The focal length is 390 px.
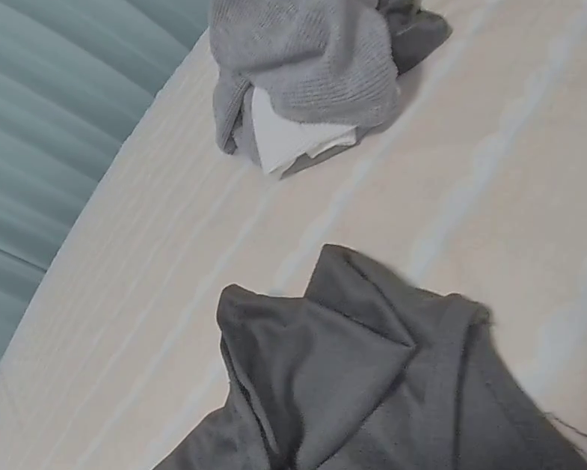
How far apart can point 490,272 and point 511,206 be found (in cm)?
3.4

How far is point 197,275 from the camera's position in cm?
33.1

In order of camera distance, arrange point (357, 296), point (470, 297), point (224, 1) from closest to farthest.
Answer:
point (470, 297) → point (357, 296) → point (224, 1)

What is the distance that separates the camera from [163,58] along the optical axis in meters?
1.286

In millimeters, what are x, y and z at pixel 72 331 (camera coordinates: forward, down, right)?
(537, 142, -351)

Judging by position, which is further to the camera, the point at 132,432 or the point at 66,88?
the point at 66,88

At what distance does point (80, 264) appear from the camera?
0.713 m

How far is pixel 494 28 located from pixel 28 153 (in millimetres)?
1406

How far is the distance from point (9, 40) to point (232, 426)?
142.9 centimetres

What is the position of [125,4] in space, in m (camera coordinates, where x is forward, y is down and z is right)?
(1.169, -0.795, -0.517)

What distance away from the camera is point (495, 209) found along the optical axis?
177 millimetres

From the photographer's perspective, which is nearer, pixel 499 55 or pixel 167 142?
pixel 499 55

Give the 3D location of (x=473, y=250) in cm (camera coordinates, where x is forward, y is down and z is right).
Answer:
(17.3, 0.4, 8.2)

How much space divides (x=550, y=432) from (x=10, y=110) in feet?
4.967

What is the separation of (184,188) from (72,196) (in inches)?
42.06

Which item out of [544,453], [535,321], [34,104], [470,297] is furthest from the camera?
[34,104]

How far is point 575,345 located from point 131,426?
0.311 metres

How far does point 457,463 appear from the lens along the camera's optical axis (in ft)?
0.394

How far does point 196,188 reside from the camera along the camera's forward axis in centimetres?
43.8

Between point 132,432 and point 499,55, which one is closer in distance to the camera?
point 499,55

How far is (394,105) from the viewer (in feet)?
0.824

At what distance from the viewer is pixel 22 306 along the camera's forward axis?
1330 mm

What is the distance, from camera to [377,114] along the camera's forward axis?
25.0 centimetres
